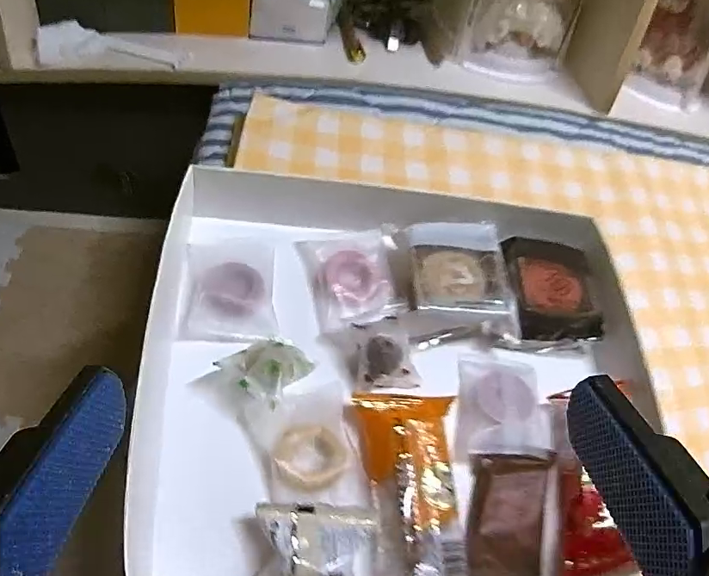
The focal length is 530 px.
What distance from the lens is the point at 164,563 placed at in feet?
0.819

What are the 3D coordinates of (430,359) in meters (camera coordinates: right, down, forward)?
(0.050, 0.048, 0.351)

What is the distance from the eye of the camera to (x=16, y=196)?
2.155 ft

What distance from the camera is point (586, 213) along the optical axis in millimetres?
460

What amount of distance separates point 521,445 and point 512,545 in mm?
65

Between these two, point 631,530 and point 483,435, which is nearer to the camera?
point 631,530

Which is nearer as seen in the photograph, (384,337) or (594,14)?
(384,337)

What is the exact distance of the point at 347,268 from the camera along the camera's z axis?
0.371m

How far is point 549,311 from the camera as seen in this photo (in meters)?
0.357

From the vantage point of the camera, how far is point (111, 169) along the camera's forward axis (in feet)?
2.031

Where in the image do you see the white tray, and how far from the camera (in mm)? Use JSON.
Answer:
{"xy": [163, 310], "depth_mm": 295}

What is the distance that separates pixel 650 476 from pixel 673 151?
1.900ft

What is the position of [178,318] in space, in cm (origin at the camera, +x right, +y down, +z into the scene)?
(-11.1, 2.1, 32.7)

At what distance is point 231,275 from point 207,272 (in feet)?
0.052

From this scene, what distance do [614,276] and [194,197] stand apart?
0.310m

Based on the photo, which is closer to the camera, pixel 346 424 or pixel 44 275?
pixel 346 424

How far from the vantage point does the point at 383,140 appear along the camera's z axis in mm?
457

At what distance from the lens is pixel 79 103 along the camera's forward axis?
53.5 centimetres
